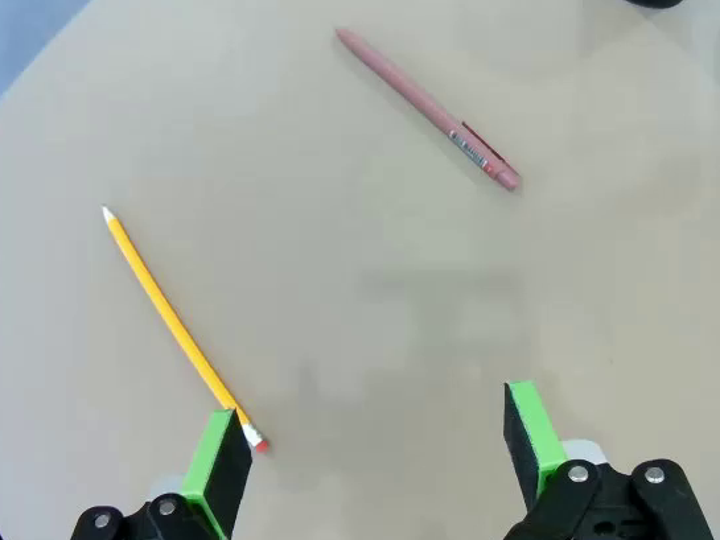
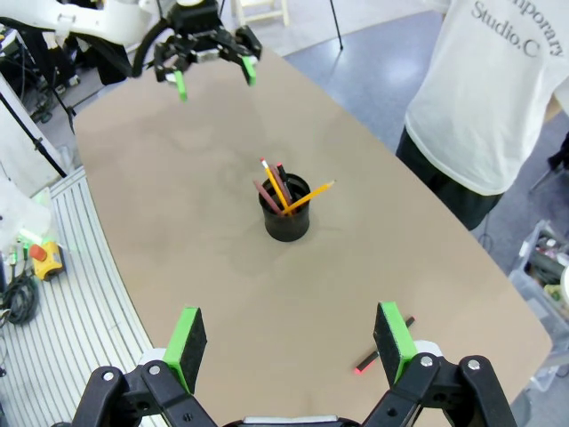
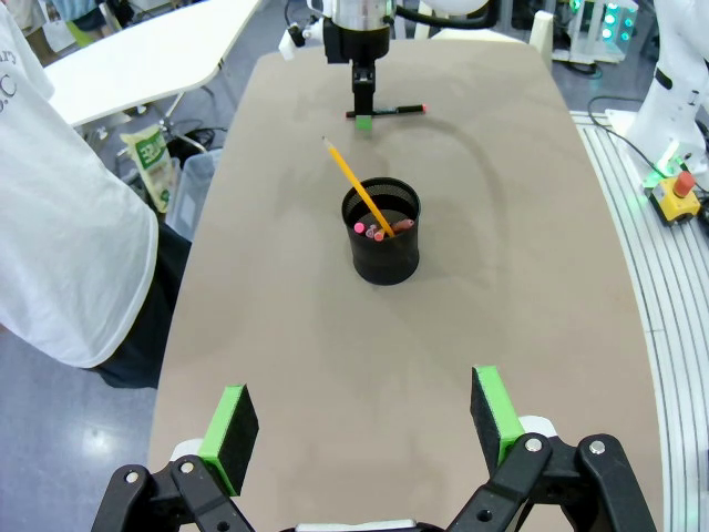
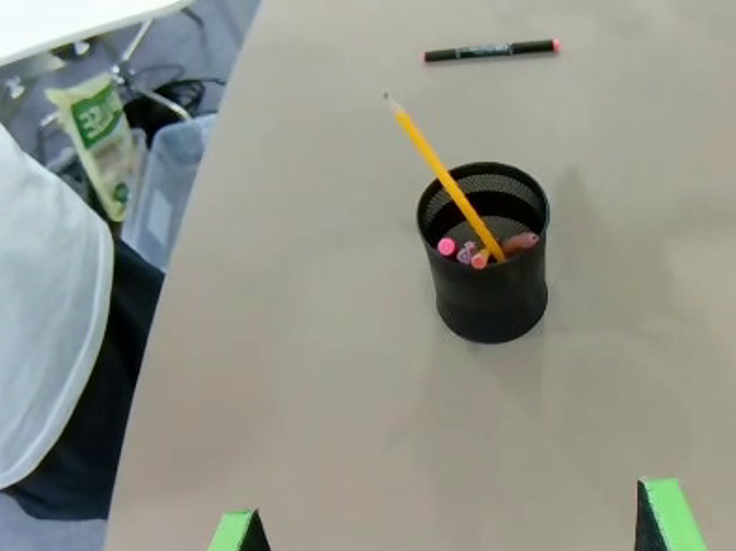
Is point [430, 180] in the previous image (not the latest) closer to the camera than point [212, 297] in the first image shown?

nope

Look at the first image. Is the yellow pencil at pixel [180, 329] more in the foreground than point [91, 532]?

nope

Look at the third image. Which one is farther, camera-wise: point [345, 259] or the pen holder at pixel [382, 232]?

point [345, 259]

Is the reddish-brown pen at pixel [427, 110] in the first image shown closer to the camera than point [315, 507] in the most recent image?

yep

